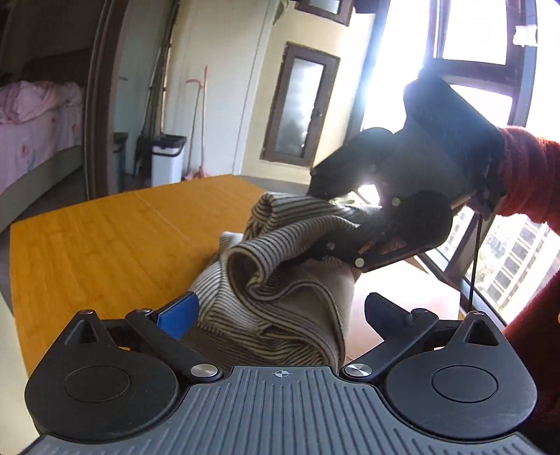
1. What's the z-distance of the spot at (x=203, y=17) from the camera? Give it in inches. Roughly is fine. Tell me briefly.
In this image, the depth of the spot at (x=203, y=17) is roughly 51 in.
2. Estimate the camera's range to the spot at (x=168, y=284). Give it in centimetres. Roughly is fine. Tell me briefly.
Relative to the camera, the spot at (x=168, y=284) sits at a depth of 27 cm.
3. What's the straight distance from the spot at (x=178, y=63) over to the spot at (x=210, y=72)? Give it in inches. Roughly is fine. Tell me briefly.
The spot at (x=210, y=72) lies at a distance from the spot at (x=178, y=63) of about 9 in.
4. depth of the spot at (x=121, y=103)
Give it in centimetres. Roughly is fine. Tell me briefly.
The spot at (x=121, y=103) is at a depth of 140 cm.
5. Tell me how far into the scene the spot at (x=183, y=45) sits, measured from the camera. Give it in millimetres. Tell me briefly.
In this image, the depth of the spot at (x=183, y=45) is roughly 1360 mm.
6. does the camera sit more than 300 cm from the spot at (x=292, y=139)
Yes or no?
no
